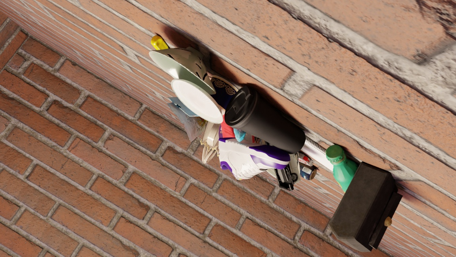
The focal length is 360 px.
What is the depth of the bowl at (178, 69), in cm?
84.4
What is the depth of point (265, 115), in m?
0.851
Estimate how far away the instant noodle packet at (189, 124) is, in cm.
127.8
